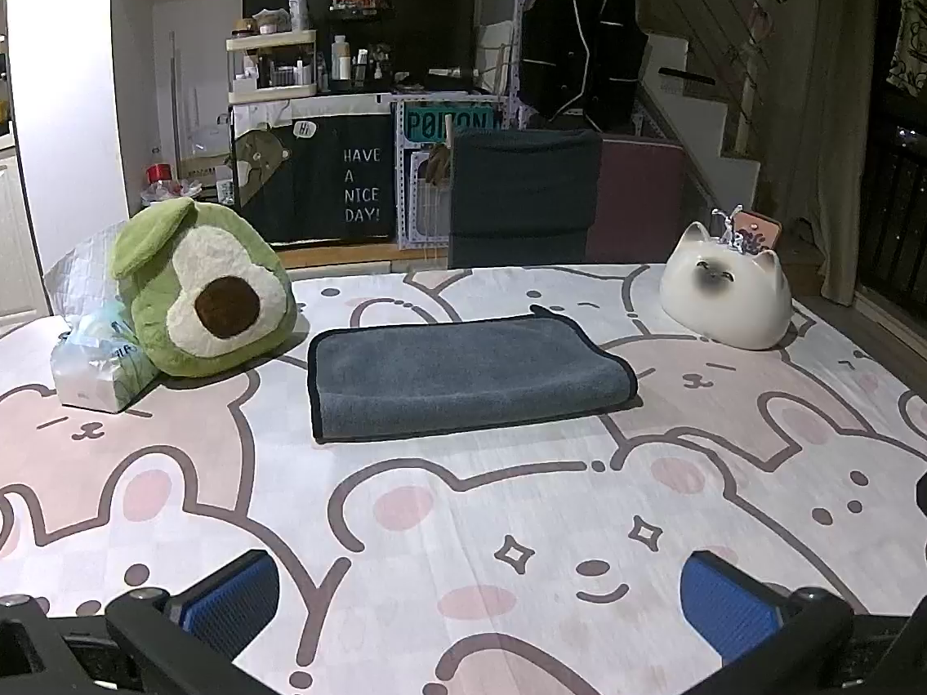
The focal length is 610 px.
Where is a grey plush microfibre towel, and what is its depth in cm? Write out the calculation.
Pixel: (519, 368)
Endpoints: (310, 390), (612, 355)
Apparent span = √((612 − 310)² + (390 − 355)²) = 304 px
True span ≈ 29.8 cm
Distance from the camera = focal length × true span ÷ apparent span = 610 × 29.8 ÷ 304 = 59.8 cm
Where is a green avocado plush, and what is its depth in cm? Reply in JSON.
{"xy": [206, 291], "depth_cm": 55.0}
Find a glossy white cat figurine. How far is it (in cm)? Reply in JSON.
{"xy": [719, 291], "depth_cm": 67.0}
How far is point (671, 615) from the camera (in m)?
0.38
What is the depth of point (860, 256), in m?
2.74
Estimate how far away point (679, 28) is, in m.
1.97
